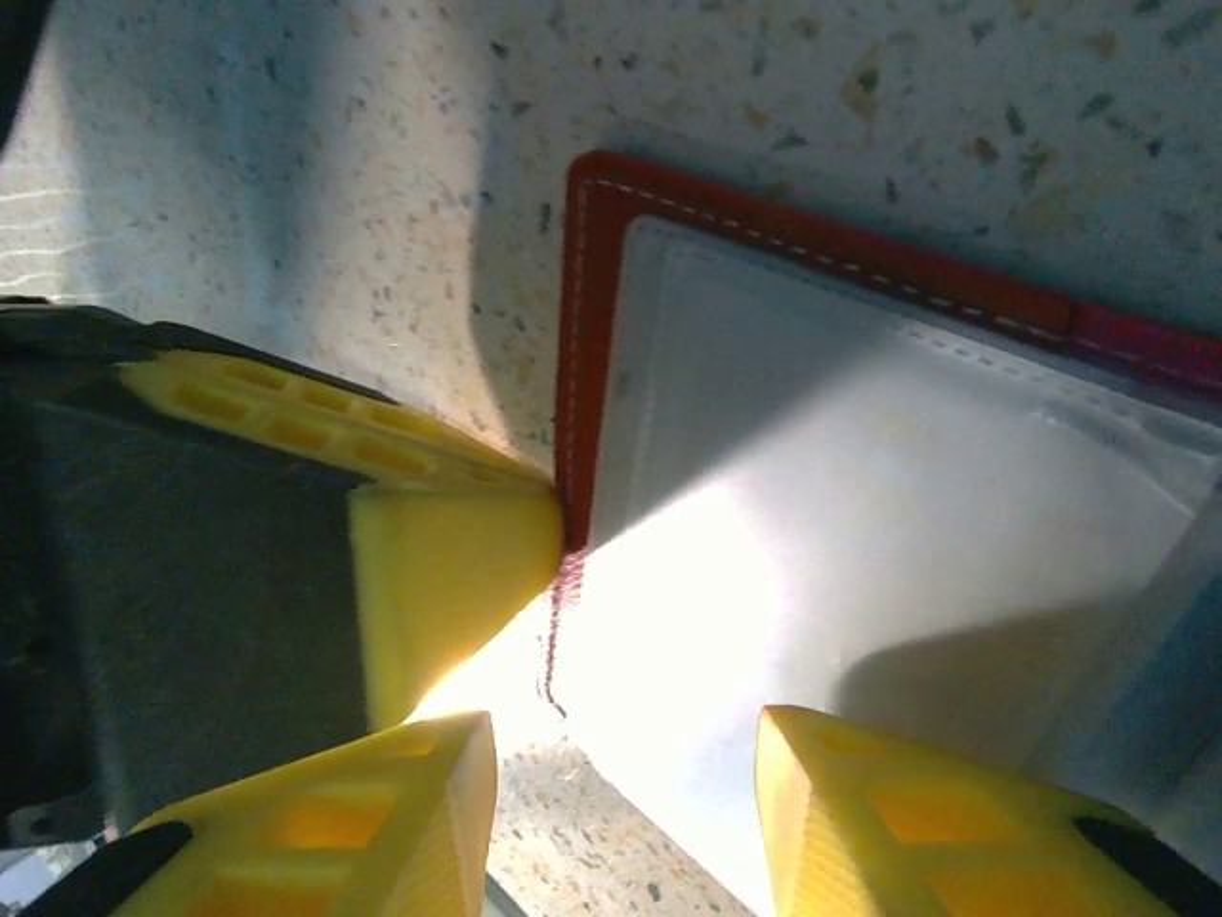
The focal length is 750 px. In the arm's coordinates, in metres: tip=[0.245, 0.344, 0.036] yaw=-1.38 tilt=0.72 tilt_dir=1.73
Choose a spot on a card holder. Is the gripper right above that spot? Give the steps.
Card holder: pixel (821, 476)
Where the gripper would land: (707, 671)
Offset right in the picture ≈ 0.013 m
Offset up in the picture ≈ 0.035 m
Picture right, in the arm's axes = (cos(yaw), sin(yaw)) = (cos(-1.38), sin(-1.38)) = (0.190, -0.982)
Picture up, in the arm's axes = (-sin(yaw), cos(yaw)) = (0.982, 0.190)
Move = offset right × picture right + offset up × picture up = 0.013 × (0.190, -0.982) + 0.035 × (0.982, 0.190) = (0.037, -0.006) m
Goal = tip + move = (0.245, 0.344) + (0.037, -0.006) = (0.282, 0.338) m
Length of the move = √(0.037² + (-0.006)²) = 0.037 m
Lined up (within 0.02 m)? 0.037 ≥ 0.02, so no
